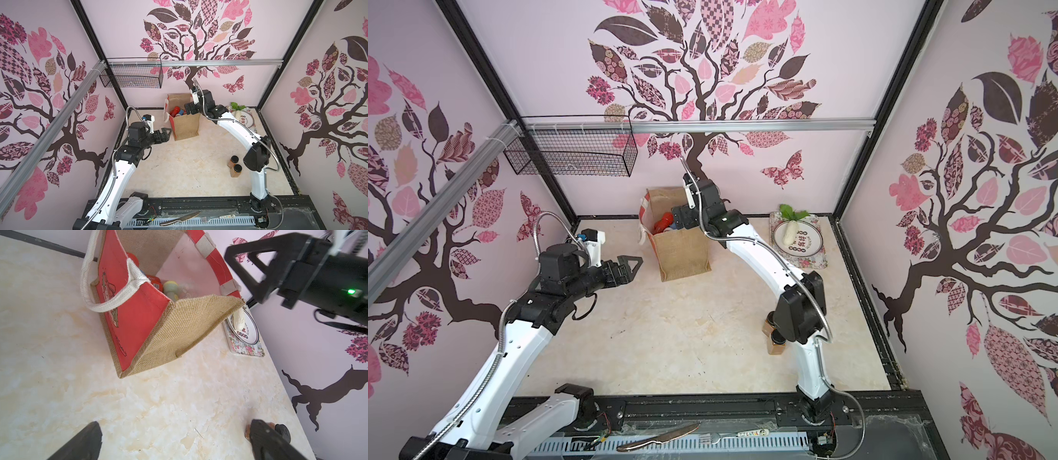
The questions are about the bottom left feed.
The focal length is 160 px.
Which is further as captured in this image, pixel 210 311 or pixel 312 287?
pixel 210 311

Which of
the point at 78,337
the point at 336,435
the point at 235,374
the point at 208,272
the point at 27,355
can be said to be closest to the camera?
the point at 27,355

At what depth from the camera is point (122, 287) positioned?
0.754 feet

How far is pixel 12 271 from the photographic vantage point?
30.4 centimetres

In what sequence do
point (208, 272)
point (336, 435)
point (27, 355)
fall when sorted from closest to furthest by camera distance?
point (27, 355)
point (208, 272)
point (336, 435)

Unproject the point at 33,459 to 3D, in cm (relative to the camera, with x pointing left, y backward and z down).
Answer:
(22.8, -22.5, 16.3)

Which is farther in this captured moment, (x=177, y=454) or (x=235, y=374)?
(x=235, y=374)

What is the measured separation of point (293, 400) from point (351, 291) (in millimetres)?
751

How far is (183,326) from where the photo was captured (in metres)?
0.263

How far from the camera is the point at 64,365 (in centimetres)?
29.3

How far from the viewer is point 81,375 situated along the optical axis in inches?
11.97

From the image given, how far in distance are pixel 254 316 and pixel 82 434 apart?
0.997 m

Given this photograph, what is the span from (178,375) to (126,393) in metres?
0.150

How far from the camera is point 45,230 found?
0.375 m

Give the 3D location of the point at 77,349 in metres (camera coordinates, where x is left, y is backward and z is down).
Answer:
(0.227, -0.317, 0.009)

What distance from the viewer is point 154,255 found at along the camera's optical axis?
386mm

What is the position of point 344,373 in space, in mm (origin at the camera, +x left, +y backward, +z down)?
(-615, -644, 104)

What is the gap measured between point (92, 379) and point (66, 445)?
0.275 metres

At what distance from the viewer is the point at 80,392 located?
11.46 inches

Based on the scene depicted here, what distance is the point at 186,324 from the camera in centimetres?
26.3

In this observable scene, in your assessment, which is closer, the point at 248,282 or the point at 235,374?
the point at 248,282

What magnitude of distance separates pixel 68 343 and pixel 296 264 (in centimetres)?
39.6

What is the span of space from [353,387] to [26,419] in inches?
37.95
